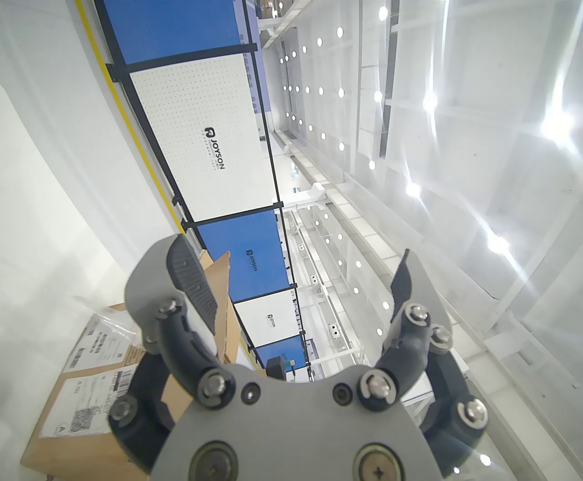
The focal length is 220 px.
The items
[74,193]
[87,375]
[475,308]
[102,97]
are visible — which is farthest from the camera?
[475,308]

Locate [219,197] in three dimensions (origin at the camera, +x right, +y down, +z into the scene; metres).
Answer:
(-0.893, -0.491, 2.482)

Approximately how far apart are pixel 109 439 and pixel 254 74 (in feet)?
7.921

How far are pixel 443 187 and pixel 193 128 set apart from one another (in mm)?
5171

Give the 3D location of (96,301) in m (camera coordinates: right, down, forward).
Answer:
(-0.360, 0.109, 0.371)

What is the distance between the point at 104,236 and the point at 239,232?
1.602 m

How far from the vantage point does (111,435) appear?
0.195 metres

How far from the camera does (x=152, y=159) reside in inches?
82.44

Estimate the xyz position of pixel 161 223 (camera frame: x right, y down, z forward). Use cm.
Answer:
(-127.6, -16.2, 201.1)

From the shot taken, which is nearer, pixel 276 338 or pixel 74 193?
pixel 74 193

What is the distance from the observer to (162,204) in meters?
2.122

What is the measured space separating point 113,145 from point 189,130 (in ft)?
2.254

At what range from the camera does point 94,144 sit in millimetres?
1319

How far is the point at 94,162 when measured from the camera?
51.12 inches

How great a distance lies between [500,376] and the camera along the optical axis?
4432 millimetres

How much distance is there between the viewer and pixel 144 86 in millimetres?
1745

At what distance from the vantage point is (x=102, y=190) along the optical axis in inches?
52.19

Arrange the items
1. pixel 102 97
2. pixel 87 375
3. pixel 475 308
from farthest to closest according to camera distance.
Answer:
pixel 475 308 > pixel 102 97 > pixel 87 375

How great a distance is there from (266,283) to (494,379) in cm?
545.8

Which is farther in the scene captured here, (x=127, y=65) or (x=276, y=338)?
(x=276, y=338)

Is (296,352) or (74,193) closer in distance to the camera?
(74,193)

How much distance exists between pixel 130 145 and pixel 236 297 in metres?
2.423

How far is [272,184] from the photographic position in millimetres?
2534
